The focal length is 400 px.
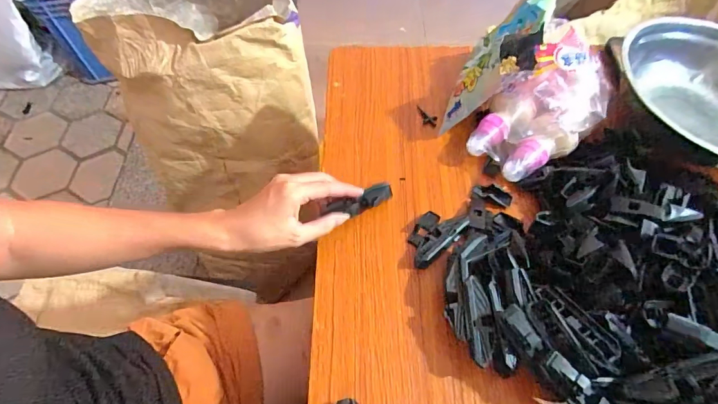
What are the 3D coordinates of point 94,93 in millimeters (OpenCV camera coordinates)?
(-949, -388, 1441)

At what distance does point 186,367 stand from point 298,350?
130mm

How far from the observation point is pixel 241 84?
658 millimetres

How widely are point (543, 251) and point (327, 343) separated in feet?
0.706

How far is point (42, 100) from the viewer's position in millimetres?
1457

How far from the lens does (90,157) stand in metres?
1.331

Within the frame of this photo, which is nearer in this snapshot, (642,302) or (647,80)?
(642,302)

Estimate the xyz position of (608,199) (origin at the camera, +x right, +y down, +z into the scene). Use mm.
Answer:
(237, -2, 382)

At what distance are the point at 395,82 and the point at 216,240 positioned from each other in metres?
0.294

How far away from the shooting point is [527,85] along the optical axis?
0.441 m

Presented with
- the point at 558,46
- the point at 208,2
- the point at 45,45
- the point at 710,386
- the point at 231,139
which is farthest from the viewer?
the point at 45,45

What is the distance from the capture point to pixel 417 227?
41.1 centimetres

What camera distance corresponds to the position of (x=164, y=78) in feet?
2.146

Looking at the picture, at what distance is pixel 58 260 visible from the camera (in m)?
0.343

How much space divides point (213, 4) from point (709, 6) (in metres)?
0.846

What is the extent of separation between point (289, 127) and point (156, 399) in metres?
0.479

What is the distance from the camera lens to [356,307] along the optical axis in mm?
374

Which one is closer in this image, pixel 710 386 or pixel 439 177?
pixel 710 386

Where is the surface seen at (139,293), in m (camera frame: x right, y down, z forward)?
(-0.368, 0.154, 0.675)

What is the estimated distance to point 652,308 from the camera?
323 millimetres

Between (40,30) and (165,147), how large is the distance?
1.042 meters

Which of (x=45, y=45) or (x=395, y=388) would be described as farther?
(x=45, y=45)

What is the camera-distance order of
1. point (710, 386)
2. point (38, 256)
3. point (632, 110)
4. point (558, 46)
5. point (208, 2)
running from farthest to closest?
point (208, 2), point (632, 110), point (558, 46), point (38, 256), point (710, 386)
